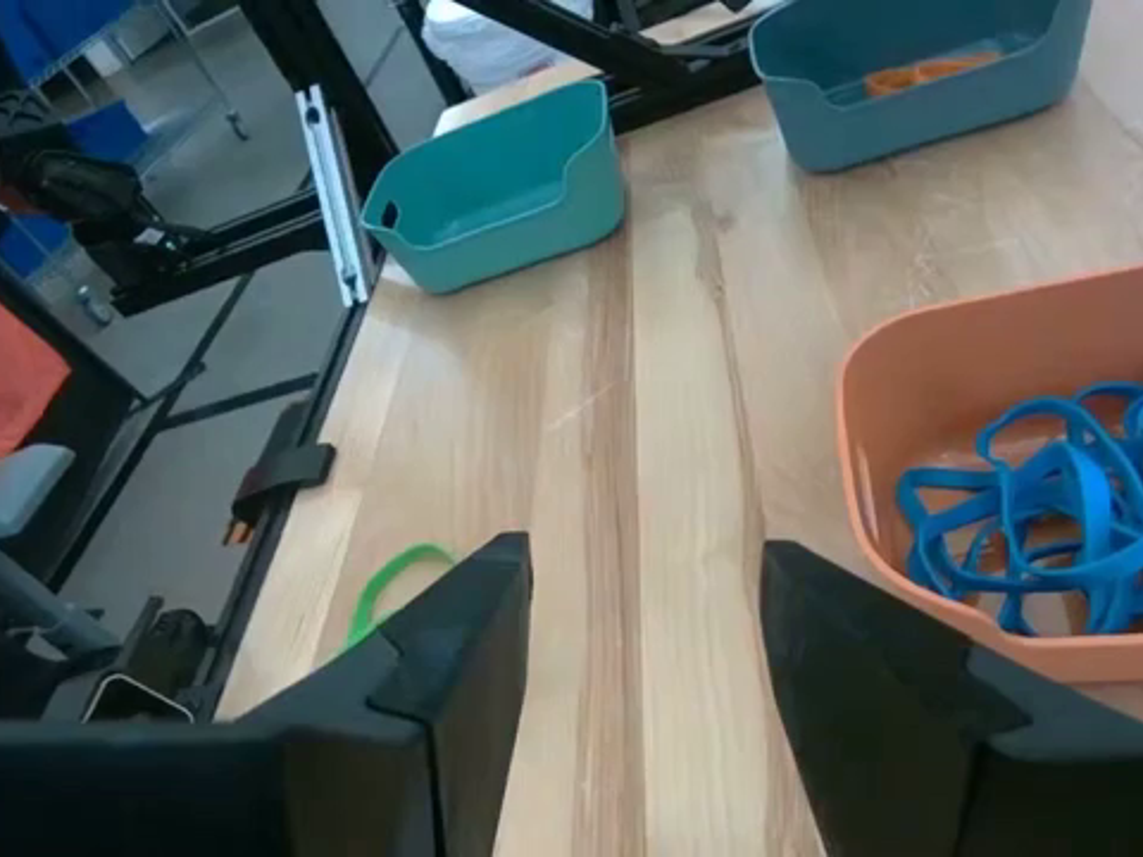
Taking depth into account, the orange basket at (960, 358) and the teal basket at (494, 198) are 35.3cm apart.
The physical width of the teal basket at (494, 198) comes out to 14.3cm.
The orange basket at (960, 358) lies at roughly 23.7cm from the camera.
